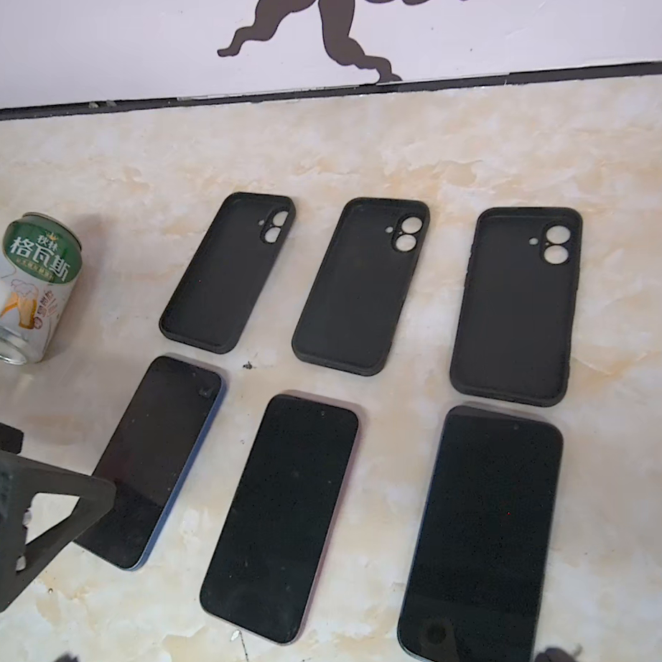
Calculate the distance from the black phone case at <214, 296> to the drink can at <36, 260>. (Unit: centimeters)
15.0
What is the real-world size of the black phone case at <214, 296> at its longest in centimeters?
15.2
